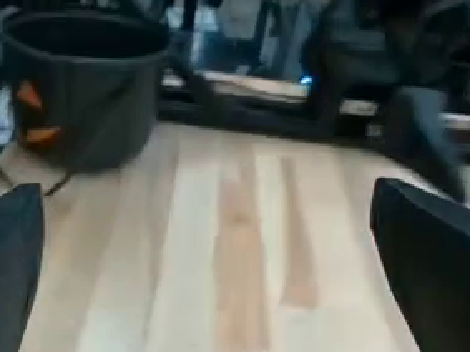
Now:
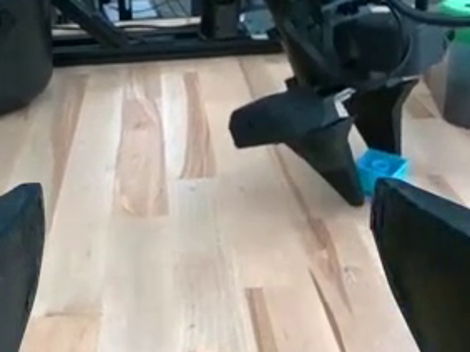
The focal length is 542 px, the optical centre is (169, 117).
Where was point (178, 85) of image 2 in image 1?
[274, 172]
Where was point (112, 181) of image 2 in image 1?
[211, 289]
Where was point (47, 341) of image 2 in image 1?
out of view
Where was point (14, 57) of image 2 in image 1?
[124, 122]
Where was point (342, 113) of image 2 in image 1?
out of view
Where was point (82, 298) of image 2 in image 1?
out of view
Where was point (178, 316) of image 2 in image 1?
out of view
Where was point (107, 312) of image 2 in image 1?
out of view
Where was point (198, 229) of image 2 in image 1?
out of view
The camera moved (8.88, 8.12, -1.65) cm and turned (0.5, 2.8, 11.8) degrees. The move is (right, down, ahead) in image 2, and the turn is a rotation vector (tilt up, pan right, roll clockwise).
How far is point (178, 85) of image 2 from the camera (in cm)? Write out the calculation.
In image 1: (274, 172)
Lens distortion: small
With the camera's turn undone = (274, 172) rotated by (-0.5, -2.8, -11.8) degrees = (256, 156)
Disparity in x = 256 - 178 = 78 px
Pixels from centre = 256 - 169 = 87 px
Depth = (focal length * move right - pixels from centre * move ahead) / disparity = (542 * 8.88 - 87 * (-1.65)) / 78 = (4812.96 - (-143.55)) / 78 = 4956.51 / 78 = 63.5 cm
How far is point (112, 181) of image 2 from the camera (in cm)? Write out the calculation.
In image 1: (211, 289)
Lens distortion: small
With the camera's turn undone = (211, 289) rotated by (-0.5, -2.8, -11.8) degrees = (219, 284)
Disparity in x = 219 - 112 = 107 px
Pixels from centre = 219 - 169 = 50 px
Depth = (focal length * move right - pixels from centre * move ahead) / disparity = (542 * 8.88 - 50 * (-1.65)) / 107 = (4812.96 - (-82.5)) / 107 = 4895.46 / 107 = 45.8 cm
